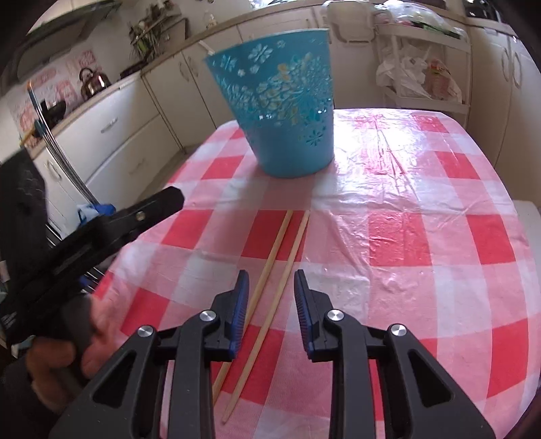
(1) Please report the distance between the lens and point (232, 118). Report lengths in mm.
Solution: ~1119 millimetres
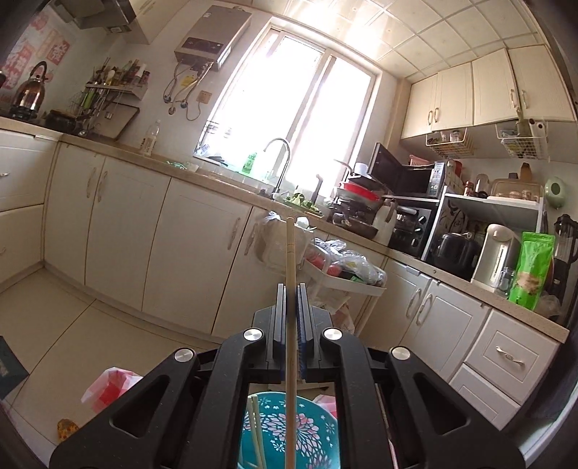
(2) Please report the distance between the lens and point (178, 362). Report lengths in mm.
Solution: ~61 millimetres
